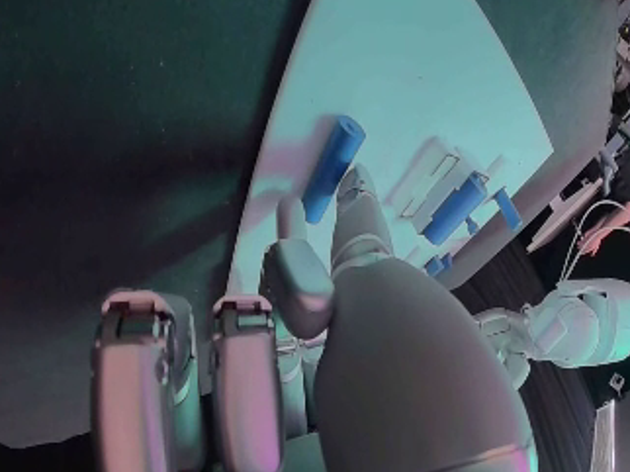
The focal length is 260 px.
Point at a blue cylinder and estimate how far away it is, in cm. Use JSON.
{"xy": [472, 188], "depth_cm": 18.2}
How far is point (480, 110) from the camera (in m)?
0.156
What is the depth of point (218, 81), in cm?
7.9
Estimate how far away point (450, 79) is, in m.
0.124
